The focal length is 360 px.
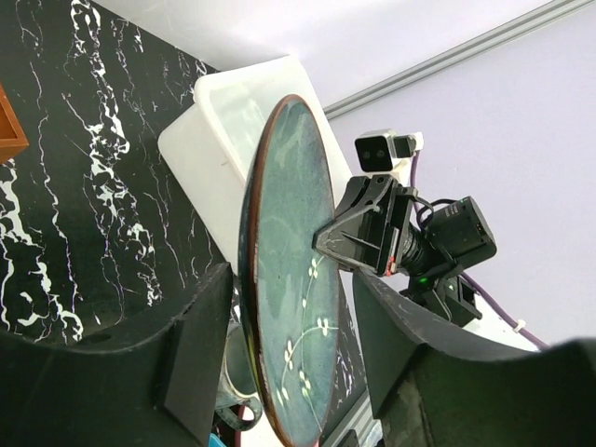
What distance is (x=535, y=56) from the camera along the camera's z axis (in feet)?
2.555

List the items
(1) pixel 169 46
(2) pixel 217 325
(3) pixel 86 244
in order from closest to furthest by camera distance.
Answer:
(2) pixel 217 325
(3) pixel 86 244
(1) pixel 169 46

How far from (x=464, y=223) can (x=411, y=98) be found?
2.008 feet

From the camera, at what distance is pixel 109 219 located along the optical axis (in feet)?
1.351

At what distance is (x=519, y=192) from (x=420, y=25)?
0.415m

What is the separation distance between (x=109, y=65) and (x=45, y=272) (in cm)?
28.6

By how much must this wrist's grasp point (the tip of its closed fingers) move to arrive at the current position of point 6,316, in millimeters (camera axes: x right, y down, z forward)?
(-246, 56, 155)

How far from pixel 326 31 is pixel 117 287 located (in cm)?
55.9

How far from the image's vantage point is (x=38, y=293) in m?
0.328

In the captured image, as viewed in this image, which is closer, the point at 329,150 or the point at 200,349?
the point at 200,349

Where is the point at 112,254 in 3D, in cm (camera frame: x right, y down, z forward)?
(-20.9, 3.1, 40.2)

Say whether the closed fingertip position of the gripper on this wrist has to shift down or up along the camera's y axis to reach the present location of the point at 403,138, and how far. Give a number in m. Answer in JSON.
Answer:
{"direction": "up", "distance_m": 0.114}

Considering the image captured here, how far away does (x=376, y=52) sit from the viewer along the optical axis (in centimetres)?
77.4

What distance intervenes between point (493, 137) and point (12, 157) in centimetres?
86.9

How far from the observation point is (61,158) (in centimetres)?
38.1

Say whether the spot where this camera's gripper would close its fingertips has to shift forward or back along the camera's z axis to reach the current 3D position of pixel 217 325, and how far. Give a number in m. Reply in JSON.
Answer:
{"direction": "back", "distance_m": 0.029}

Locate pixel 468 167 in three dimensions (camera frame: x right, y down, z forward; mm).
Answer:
(395, -140, 842)

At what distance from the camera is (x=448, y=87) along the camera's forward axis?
85.8 cm

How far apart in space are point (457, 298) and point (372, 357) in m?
0.343

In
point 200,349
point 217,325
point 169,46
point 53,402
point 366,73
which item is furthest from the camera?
point 366,73

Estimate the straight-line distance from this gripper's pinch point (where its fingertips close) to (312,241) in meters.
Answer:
0.125

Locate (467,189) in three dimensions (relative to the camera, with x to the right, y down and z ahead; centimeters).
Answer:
(39.2, -8.8, 84.6)

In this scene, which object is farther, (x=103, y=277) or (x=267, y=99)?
(x=267, y=99)

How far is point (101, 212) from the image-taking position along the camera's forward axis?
40.6 cm

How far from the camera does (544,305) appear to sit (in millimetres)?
783

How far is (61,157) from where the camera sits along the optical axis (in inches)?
15.03
